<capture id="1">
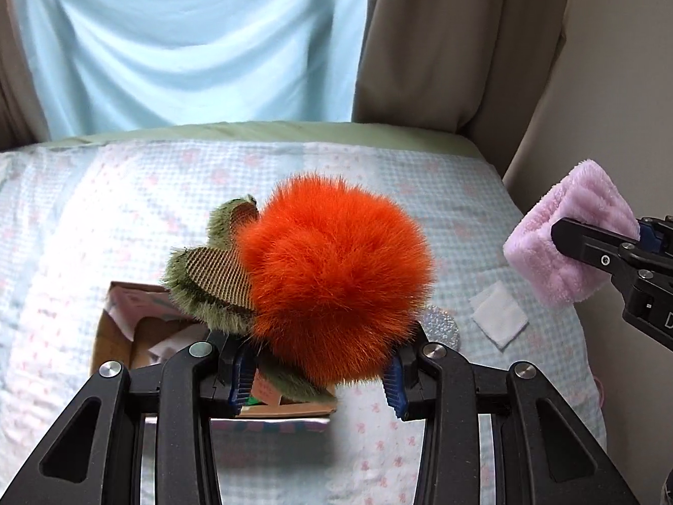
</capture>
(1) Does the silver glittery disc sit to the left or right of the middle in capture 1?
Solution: right
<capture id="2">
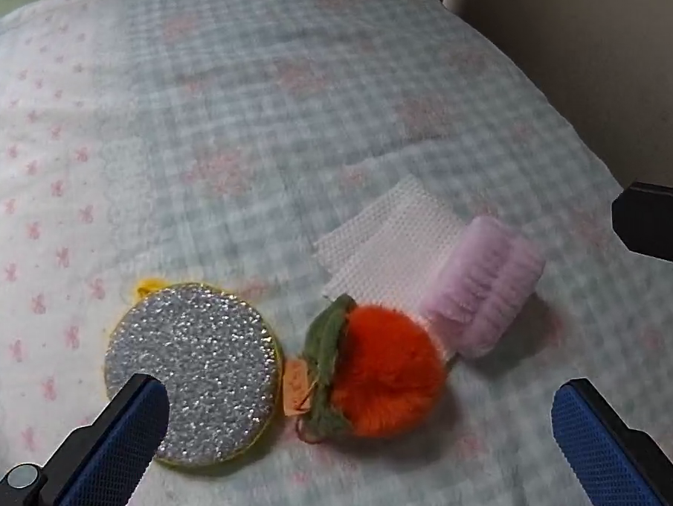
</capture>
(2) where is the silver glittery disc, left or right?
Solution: left
